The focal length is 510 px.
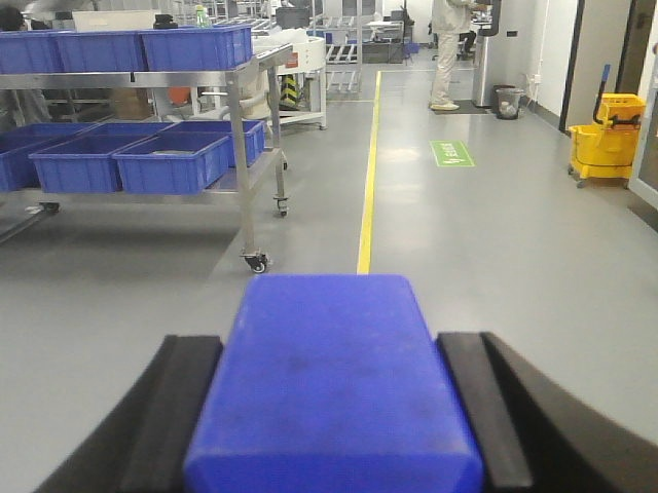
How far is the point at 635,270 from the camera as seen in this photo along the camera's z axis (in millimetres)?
2051

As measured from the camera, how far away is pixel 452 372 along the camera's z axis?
93 mm

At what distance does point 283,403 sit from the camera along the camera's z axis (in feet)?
0.271

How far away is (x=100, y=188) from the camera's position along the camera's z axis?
2054mm

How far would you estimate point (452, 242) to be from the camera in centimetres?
234.8

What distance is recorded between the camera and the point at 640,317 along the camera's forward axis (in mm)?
1760

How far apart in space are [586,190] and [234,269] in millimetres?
1997

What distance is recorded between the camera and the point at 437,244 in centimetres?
233.2

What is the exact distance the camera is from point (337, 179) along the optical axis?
322.2 centimetres

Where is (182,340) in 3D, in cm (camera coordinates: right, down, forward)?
(-2.9, 2.2, 10.2)

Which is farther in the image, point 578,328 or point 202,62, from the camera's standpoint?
point 202,62

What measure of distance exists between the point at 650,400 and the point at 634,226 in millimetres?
1263

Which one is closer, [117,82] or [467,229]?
[117,82]

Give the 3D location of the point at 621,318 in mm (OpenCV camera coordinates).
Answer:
(1001, 308, 1758)

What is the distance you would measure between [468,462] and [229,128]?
98.28 inches

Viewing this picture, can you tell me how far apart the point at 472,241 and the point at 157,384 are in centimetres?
236.6

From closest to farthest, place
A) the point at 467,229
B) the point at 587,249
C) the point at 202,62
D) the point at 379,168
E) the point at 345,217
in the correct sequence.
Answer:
the point at 202,62 → the point at 587,249 → the point at 467,229 → the point at 345,217 → the point at 379,168

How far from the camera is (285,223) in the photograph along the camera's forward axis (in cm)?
262.7

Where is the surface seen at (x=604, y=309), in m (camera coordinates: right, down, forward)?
(0.972, 0.285, 1.813)

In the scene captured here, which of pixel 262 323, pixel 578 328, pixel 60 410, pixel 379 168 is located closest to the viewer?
pixel 262 323

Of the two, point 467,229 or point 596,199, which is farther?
point 596,199

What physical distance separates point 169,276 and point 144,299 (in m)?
0.191

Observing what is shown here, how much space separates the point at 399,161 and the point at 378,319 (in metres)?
3.488
